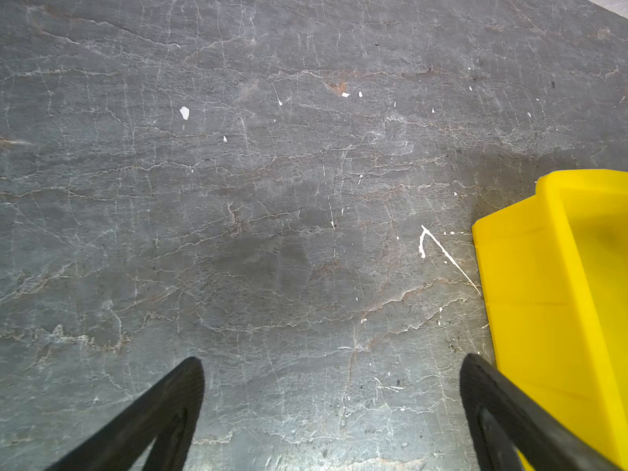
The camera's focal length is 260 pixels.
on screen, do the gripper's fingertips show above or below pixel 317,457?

Above.

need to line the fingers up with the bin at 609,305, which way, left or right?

Right.

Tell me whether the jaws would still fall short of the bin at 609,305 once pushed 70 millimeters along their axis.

Yes.

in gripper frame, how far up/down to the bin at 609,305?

Down by 75 millimeters.

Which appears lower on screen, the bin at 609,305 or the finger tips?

The finger tips.

